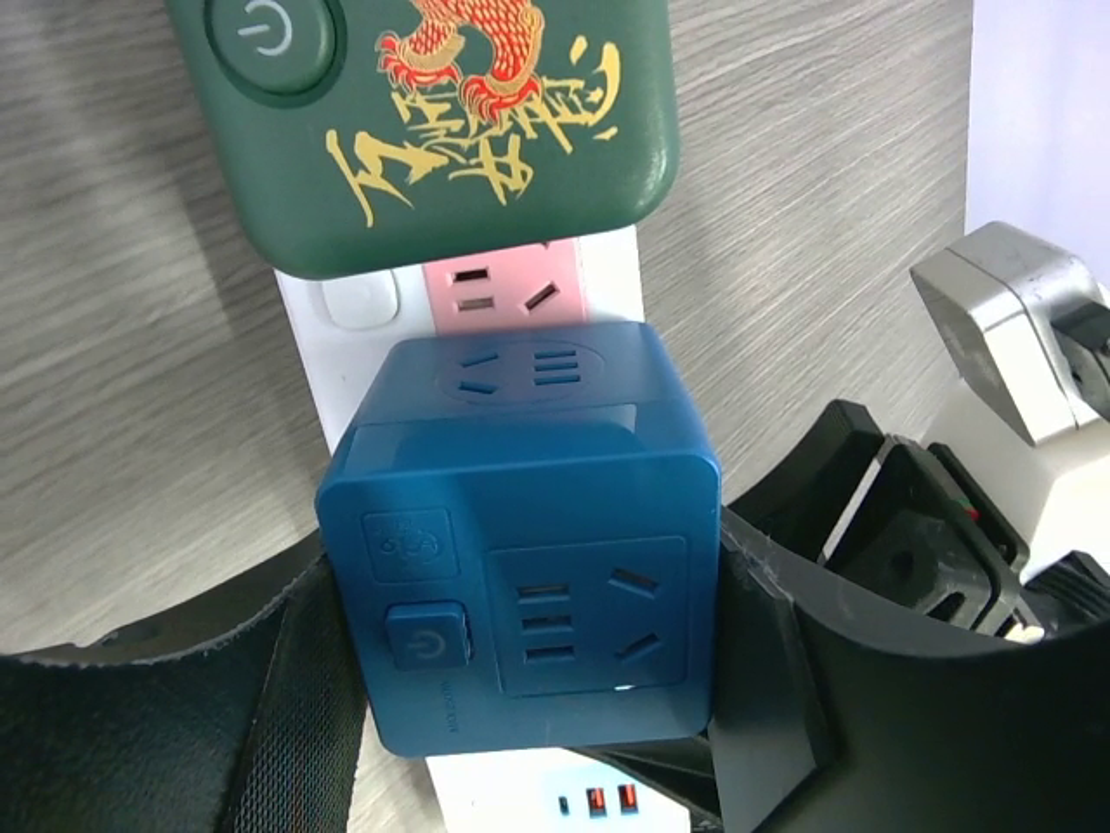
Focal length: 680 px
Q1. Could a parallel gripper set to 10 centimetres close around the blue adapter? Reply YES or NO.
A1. YES

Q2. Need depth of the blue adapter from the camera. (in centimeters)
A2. 10

